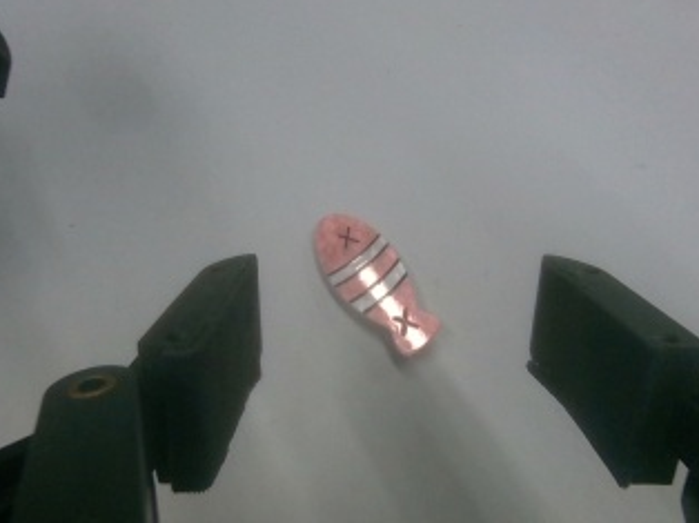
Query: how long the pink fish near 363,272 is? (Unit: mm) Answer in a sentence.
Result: In real life, the pink fish near 363,272 is about 56 mm long.
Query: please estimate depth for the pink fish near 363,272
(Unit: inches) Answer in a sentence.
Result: Looking through the camera, the pink fish near 363,272 is about 6.4 in away.
